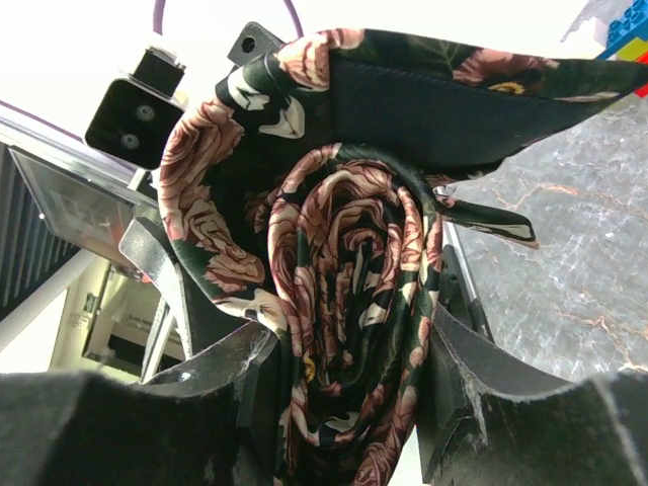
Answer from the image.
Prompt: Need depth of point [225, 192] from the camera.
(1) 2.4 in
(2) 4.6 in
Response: (2) 4.6 in

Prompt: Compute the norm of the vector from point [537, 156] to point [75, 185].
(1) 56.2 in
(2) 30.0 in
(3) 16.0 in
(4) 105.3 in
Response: (2) 30.0 in

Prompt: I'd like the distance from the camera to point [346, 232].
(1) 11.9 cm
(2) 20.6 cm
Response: (1) 11.9 cm

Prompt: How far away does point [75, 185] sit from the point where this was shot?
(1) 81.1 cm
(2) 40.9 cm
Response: (1) 81.1 cm

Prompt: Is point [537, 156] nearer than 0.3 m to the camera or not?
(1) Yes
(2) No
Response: (2) No

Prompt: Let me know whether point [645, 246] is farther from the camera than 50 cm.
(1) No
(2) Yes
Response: (1) No

